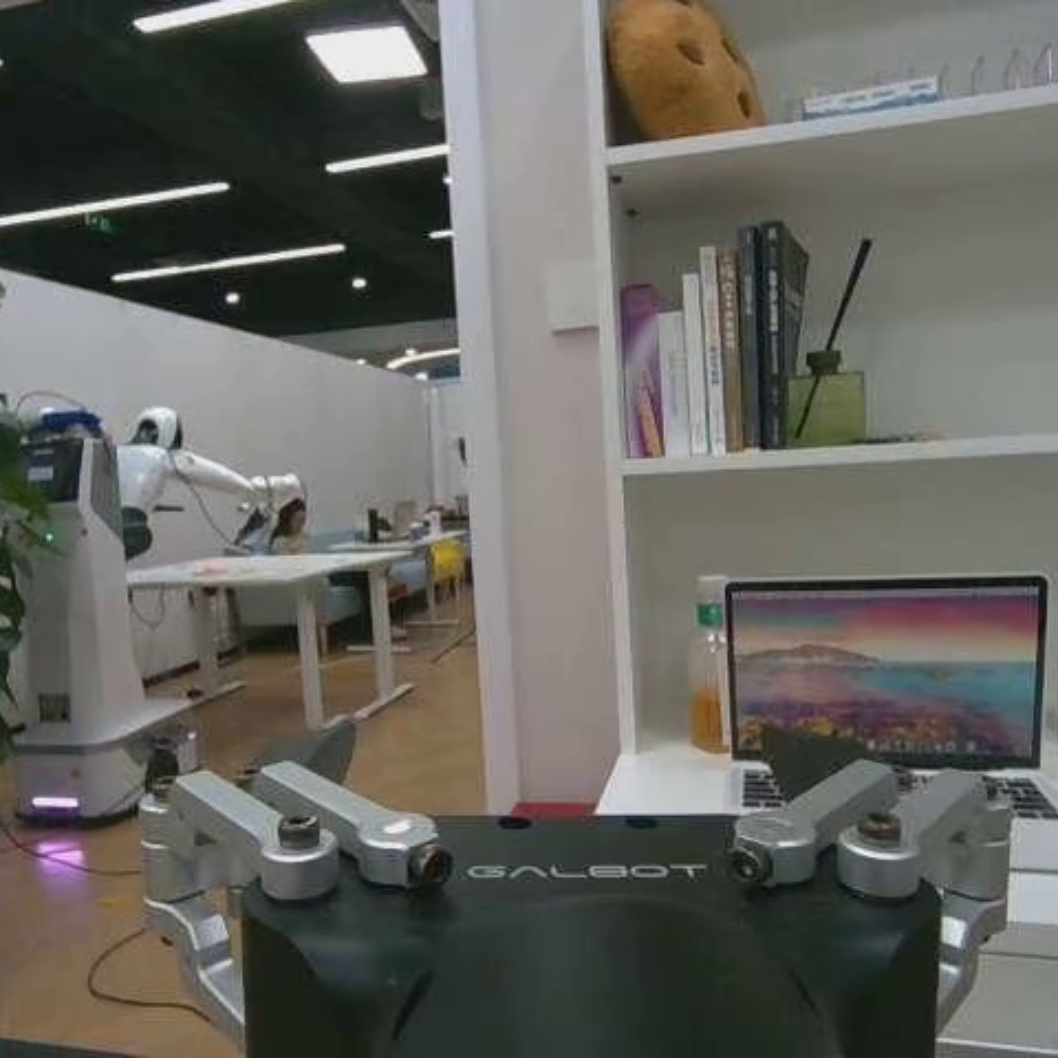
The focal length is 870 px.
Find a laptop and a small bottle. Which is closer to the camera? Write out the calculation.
Laptop: pixel (920, 671), depth ≈ 86.7 cm
Small bottle: pixel (710, 644), depth ≈ 100.5 cm
Depths: 86.7 < 100.5
Closer to the camera: laptop
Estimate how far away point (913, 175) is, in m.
1.045
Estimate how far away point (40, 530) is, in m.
2.523
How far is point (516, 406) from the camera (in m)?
1.275
